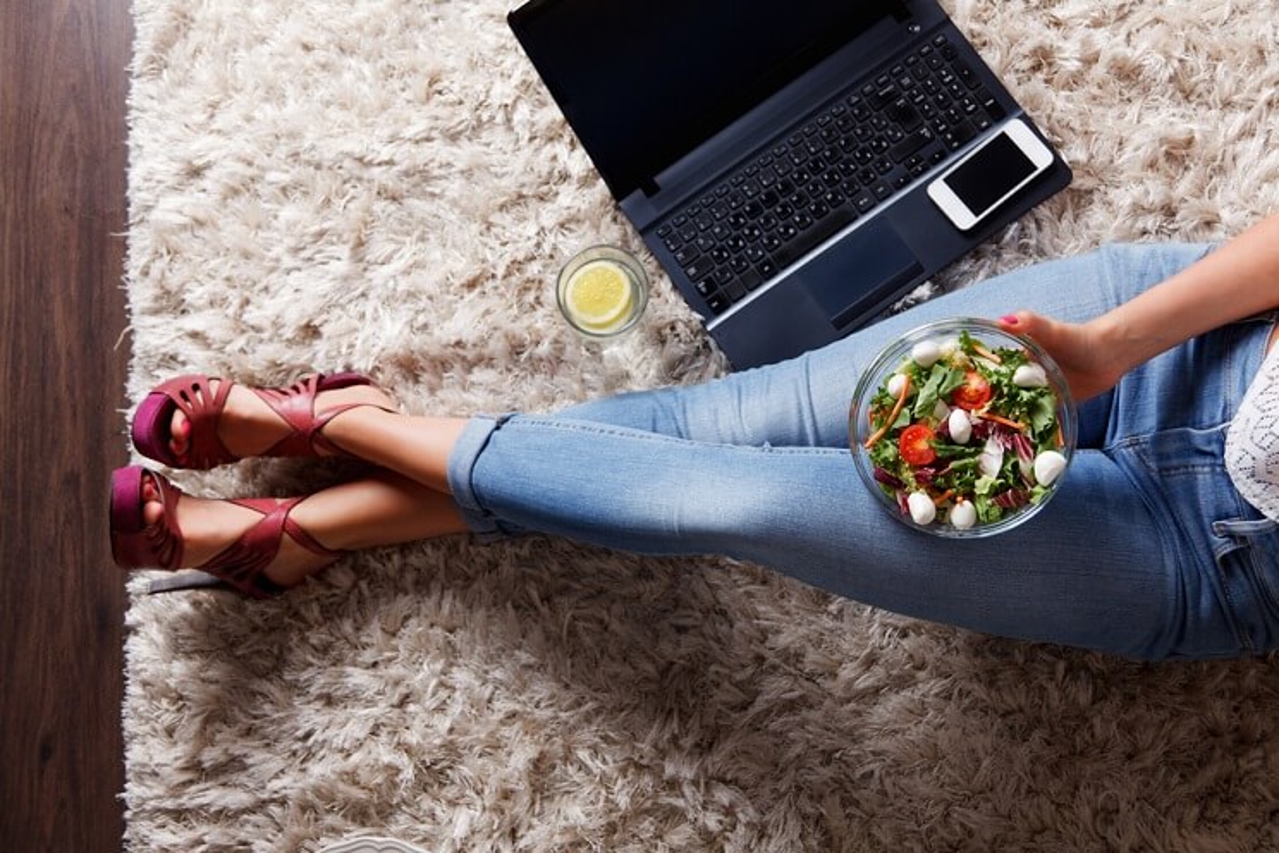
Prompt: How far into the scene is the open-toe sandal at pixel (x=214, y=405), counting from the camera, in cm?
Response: 152.5 centimeters

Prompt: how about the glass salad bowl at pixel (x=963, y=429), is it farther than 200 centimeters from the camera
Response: No

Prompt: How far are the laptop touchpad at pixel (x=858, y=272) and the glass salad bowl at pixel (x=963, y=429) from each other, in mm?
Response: 354 millimeters

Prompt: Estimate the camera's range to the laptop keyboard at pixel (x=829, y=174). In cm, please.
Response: 148.8 centimeters

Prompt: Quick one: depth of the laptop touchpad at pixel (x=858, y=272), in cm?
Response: 148.1 centimeters

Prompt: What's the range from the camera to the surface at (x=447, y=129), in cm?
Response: 160.2 centimeters

